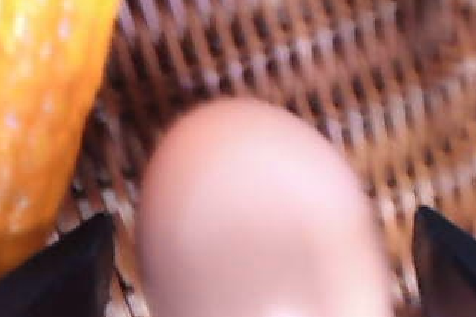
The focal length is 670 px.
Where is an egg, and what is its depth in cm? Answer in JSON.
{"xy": [262, 258], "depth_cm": 11.0}
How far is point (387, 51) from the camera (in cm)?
15.5
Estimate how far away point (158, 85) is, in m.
0.143
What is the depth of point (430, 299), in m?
0.114
